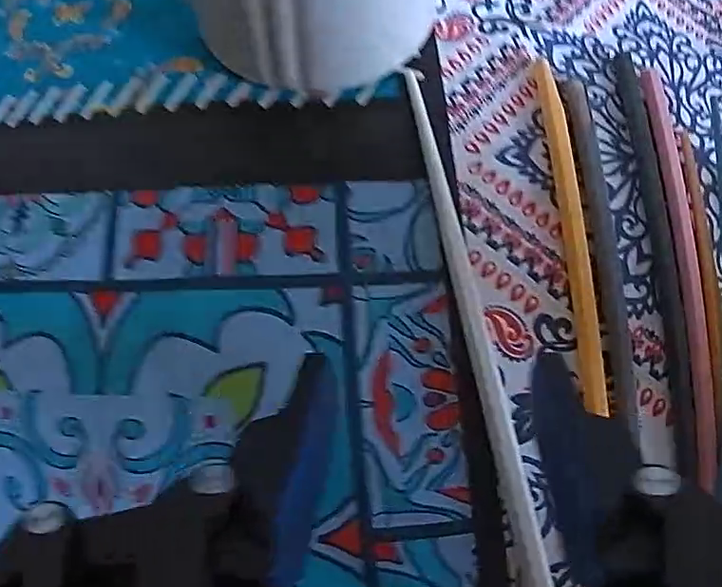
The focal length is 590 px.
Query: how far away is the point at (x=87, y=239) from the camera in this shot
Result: about 15.8 cm
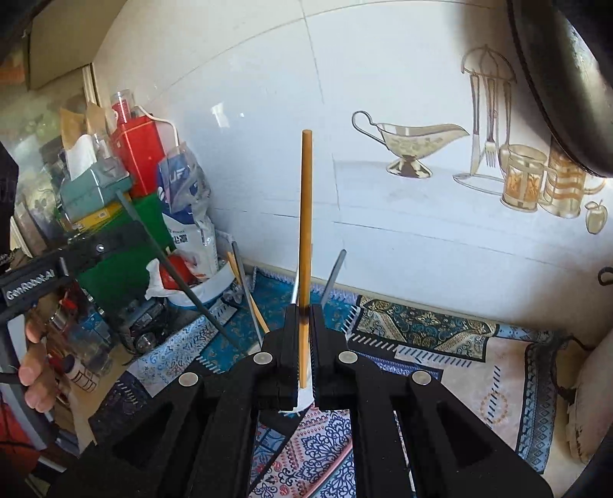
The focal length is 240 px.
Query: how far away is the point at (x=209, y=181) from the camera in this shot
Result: about 44.7 cm
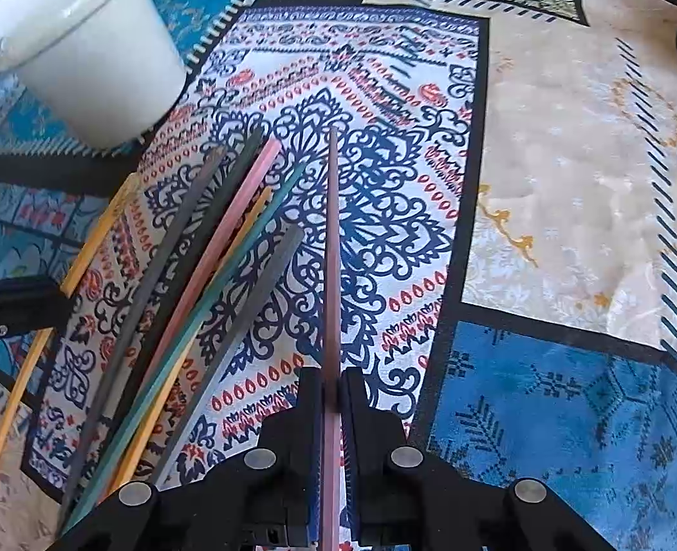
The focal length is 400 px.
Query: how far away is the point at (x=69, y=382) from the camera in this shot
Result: about 15.4 cm
